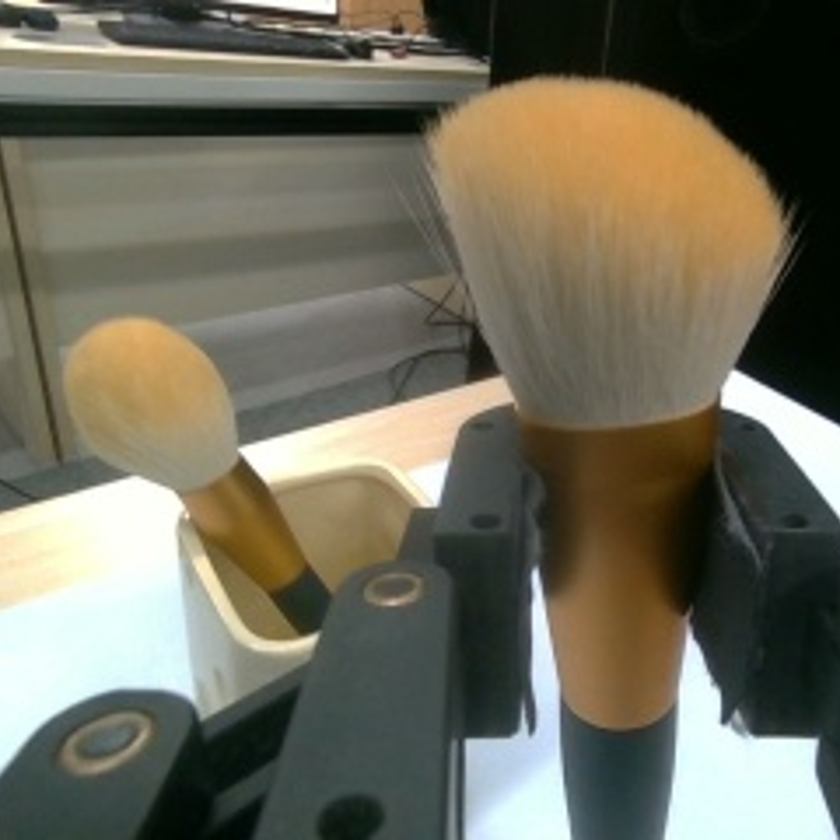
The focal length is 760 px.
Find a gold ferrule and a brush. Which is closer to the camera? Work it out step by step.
Gold ferrule: pixel (232, 512), depth ≈ 23.6 cm
Brush: pixel (145, 390), depth ≈ 20.9 cm
Compare the depths: 20.9 < 23.6
Closer: brush
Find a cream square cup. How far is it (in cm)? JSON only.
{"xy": [348, 502], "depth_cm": 29.2}
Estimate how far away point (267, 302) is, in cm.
160.6
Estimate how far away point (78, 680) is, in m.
0.311
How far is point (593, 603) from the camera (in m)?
0.092
